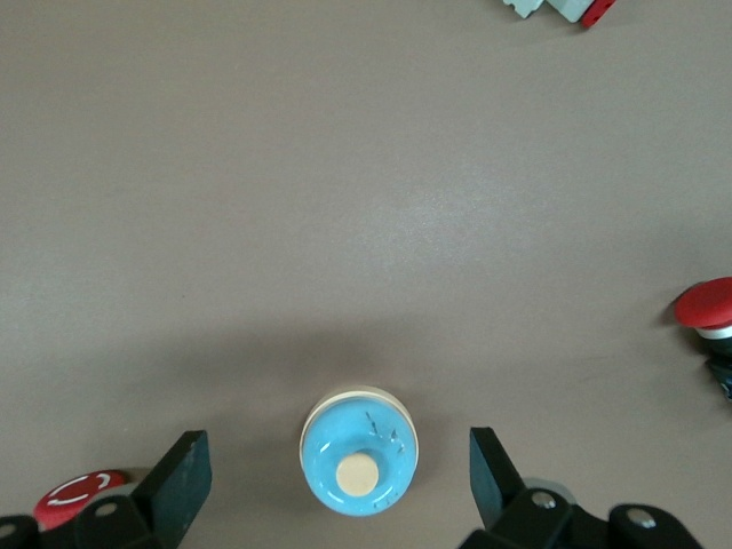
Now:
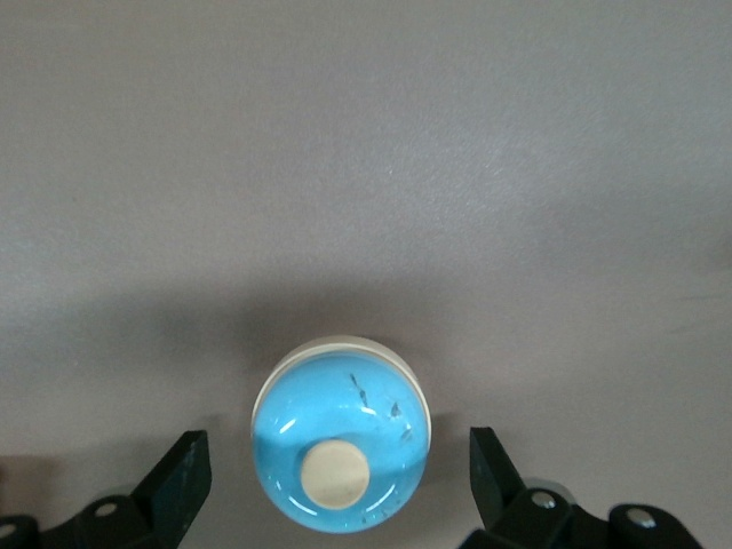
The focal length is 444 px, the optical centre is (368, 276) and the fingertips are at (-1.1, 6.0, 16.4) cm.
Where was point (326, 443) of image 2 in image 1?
[351, 455]
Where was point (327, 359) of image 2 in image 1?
[349, 402]
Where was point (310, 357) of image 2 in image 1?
[338, 401]
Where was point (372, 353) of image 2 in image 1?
[377, 397]
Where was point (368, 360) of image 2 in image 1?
[376, 402]
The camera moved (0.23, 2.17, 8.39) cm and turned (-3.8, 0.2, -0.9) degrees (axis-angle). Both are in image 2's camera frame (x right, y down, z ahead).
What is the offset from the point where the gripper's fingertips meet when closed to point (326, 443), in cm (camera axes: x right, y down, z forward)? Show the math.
In image 1: (351, 455)
Lens distortion: small, but the parallax is too slight for a reliable depth
Depth ≈ 12.9 cm
Right of the camera = (x - centre x) · depth / focal length = (326 - 368) · 12.9 / 444 = -1.2 cm
Down from the camera = (y - centre y) · depth / focal length = (443 - 276) · 12.9 / 444 = 4.9 cm
From the fingertips = (right, down, depth) - fingertips = (-1.2, 4.9, 12.9) - (-1.1, 6.0, 16.4) = (-0.1, -1.1, -3.5) cm
If I closed now, would that point be between the fingertips? maybe
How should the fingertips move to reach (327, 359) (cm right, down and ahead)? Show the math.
In image 1: (349, 402)
Lens distortion: small
Without the rotation = (349, 402) rotated by (3.8, -0.2, 0.9) degrees = (346, 370)
Parallax in x = 346 - 327 = 19 px
Pixels from centre = 346 - 368 = -22 px
Depth = (focal length · move right - pixels from centre · move ahead) / parallax = (444 · 0.23 - (-22) · 8.39) / 19 = (102.12 - (-184.58)) / 19 = 286.7 / 19 = 15.1 cm
Right of the camera = (x - centre x) · depth / focal length = (327 - 368) · 15.1 / 444 = -1.4 cm
Down from the camera = (y - centre y) · depth / focal length = (359 - 276) · 15.1 / 444 = 2.8 cm
From the fingertips = (right, down, depth) - fingertips = (-1.4, 2.8, 15.1) - (-1.1, 6.0, 16.4) = (-0.3, -3.2, -1.3) cm
If I closed now, would that point be between the fingertips? no
